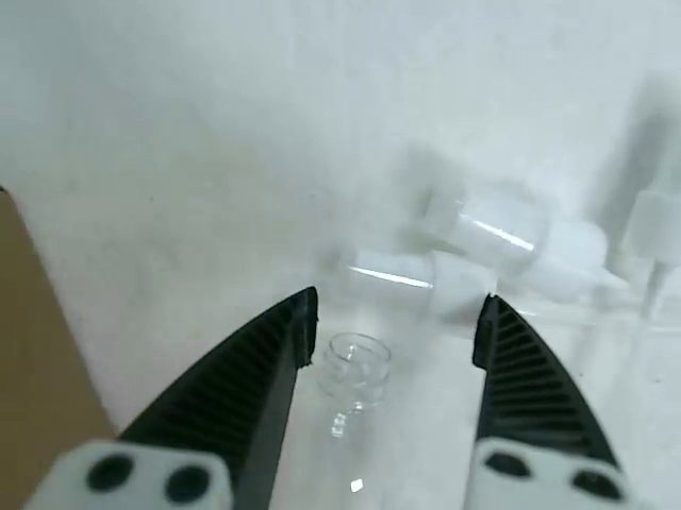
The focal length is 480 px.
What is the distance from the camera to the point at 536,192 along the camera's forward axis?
0.151m

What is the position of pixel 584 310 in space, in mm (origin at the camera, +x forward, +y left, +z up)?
(163, -79, -19)

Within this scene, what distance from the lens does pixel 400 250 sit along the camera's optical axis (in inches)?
6.20

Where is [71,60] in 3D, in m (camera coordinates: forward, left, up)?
(0.144, 0.084, 0.059)

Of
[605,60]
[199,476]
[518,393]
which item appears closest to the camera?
[199,476]

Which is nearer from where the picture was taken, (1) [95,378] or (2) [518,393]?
(2) [518,393]

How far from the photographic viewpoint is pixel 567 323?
0.538 feet

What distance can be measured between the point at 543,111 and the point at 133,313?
0.148m

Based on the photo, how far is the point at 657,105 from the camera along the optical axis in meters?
0.146

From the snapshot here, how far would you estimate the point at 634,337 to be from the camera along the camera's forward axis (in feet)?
0.542

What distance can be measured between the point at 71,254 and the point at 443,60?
0.134 metres

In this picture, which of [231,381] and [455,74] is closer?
[231,381]

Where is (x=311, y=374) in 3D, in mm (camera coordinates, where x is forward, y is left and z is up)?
(170, 14, -42)

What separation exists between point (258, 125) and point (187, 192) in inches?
1.24

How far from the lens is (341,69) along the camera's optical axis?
0.144m

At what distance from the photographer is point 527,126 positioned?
0.147m

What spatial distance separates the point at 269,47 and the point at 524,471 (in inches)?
5.03

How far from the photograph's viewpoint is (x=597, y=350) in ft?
0.546

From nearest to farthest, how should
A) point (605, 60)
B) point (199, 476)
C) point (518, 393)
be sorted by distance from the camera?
point (199, 476) < point (518, 393) < point (605, 60)

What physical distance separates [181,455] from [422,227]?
102mm

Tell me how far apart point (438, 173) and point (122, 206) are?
0.334 ft

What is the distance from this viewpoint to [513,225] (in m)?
0.150
